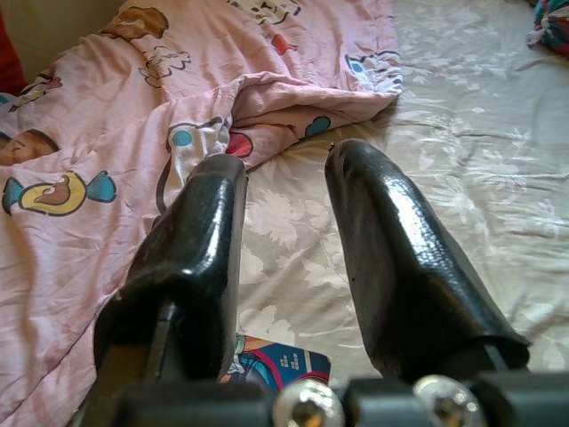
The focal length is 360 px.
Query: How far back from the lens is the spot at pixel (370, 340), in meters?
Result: That's 0.083 m.
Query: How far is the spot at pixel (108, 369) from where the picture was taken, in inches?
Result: It's about 2.5 in away.
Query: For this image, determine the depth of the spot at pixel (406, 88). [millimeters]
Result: Its depth is about 703 mm.
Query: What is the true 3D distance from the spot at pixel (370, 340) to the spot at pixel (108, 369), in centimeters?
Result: My estimate is 5.5 cm.
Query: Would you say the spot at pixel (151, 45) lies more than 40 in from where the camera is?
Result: no
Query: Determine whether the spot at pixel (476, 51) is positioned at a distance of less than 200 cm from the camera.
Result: yes
